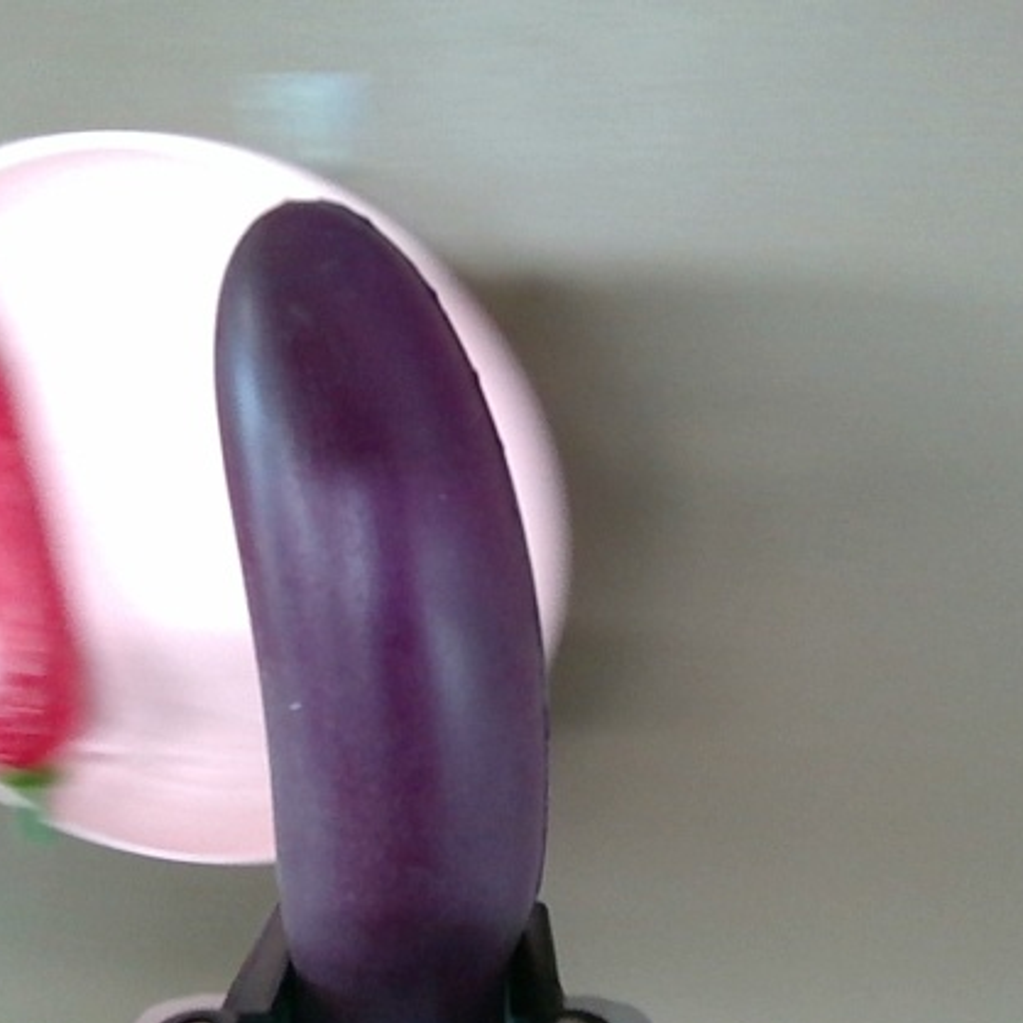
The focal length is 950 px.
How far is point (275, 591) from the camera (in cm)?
11.2
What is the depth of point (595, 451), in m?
0.26
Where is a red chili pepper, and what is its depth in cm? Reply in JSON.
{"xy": [13, 666], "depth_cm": 26.6}
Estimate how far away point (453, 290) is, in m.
0.24
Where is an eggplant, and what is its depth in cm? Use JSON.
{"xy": [378, 524], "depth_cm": 10.5}
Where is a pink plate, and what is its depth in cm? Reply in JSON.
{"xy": [84, 243], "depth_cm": 23.9}
